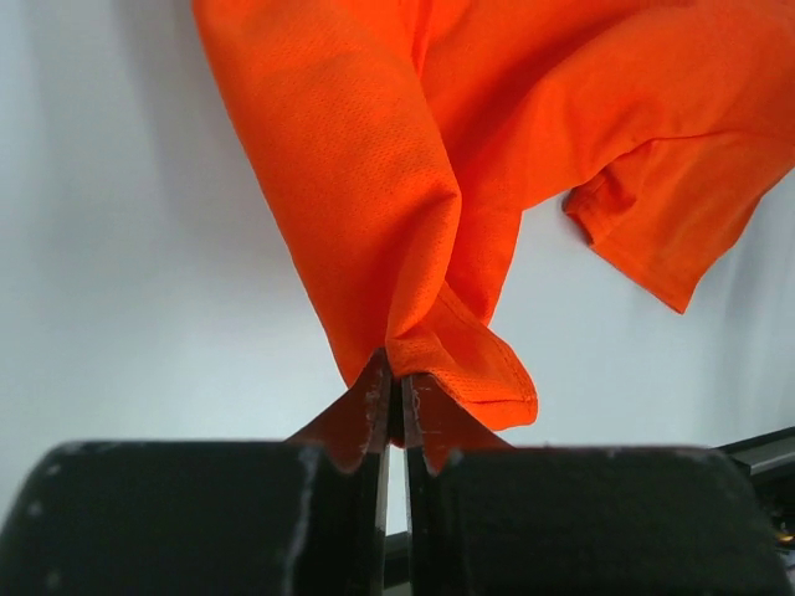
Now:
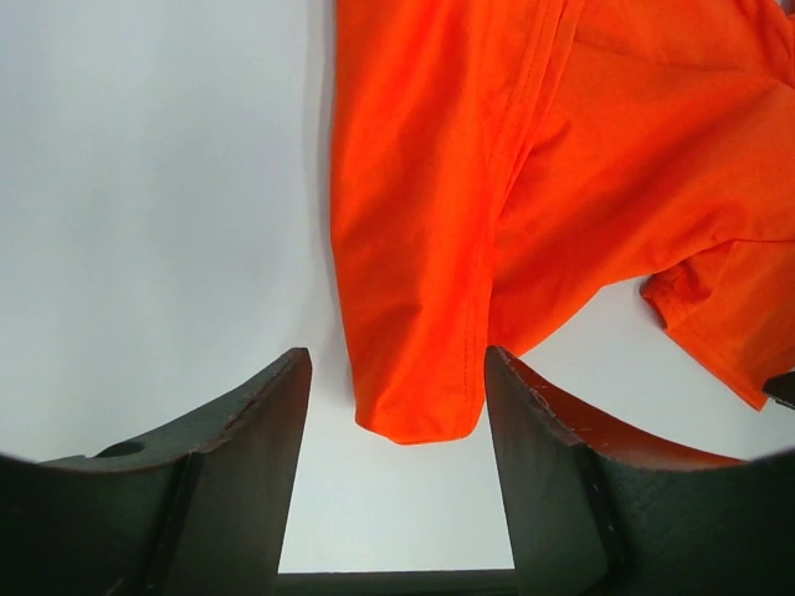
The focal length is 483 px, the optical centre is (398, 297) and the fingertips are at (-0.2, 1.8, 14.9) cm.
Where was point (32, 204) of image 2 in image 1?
out of view
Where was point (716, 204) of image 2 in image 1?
[632, 98]
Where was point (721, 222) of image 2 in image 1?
[639, 120]
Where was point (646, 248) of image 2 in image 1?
[570, 154]
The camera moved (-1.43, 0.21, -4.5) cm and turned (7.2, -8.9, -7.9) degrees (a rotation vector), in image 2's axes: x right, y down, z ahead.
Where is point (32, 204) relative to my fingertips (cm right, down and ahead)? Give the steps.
Same point in image 1: out of view, so can't triangulate
Depth by eye ~ 23.2 cm
Right of the camera = (x - centre x) * depth / focal length = (32 - 398) * 23.2 / 483 = -17.6 cm
Down from the camera = (y - centre y) * depth / focal length = (204 - 297) * 23.2 / 483 = -4.5 cm
Offset = (right, down, depth) - fingertips = (-17.6, -4.5, 23.2) - (-0.2, 1.8, 14.9) = (-17.4, -6.3, 8.3) cm
Would closing now pinch that exact spot? no
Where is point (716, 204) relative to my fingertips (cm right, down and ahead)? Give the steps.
Same point in image 1: (632, 98)
Lens distortion: small
Without the rotation = (632, 98) rotated by (-7.2, 8.9, 7.9) degrees = (744, 191)
Parallax in x = 744 - 716 = 28 px
Pixels from centre = 744 - 398 = 346 px
Depth = (focal length * move right - pixels from centre * move ahead) / parallax = (483 * (-1.43) - 346 * (-4.5)) / 28 = (-690.69 - (-1557)) / 28 = 866.31 / 28 = 30.9 cm
Right of the camera ~ 20.6 cm
Down from the camera ~ -6.0 cm
Offset = (right, down, depth) - fingertips = (20.6, -6.0, 30.9) - (-0.2, 1.8, 14.9) = (20.8, -7.8, 16.0) cm
Would closing now pinch that exact spot? no
